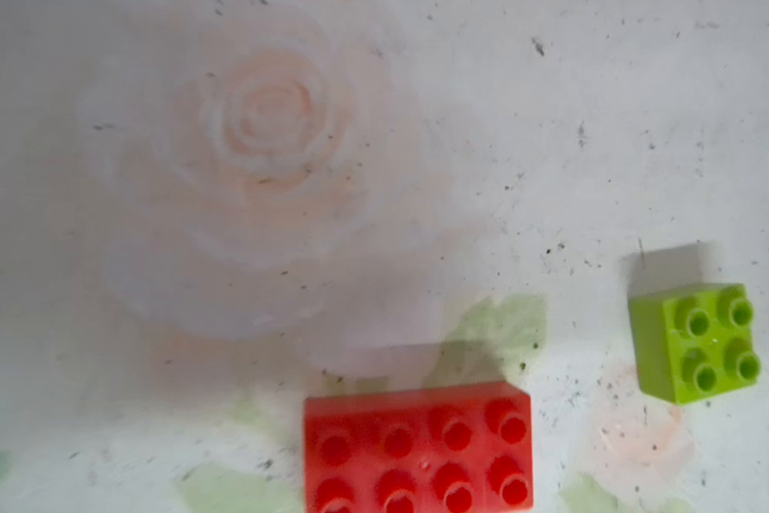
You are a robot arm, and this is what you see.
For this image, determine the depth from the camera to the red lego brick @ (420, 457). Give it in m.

around 0.144m

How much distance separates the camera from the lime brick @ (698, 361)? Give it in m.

around 0.163m

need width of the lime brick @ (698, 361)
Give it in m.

around 0.037m

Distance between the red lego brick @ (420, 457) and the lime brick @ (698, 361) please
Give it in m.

around 0.091m

